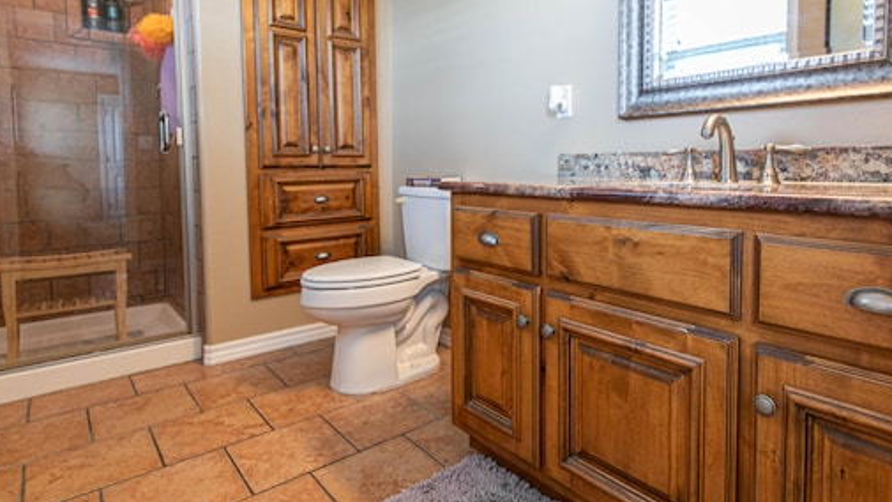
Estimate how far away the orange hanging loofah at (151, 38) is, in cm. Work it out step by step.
Opposite edges: (128, 35), (173, 35)
Real size ~ 22.1 cm
Size in the image = 173 - 128 = 45 px
Focal length ~ 500 px
Distance = focal length * real size / size in the image = 500 * 22.1 / 45 = 245.6 cm
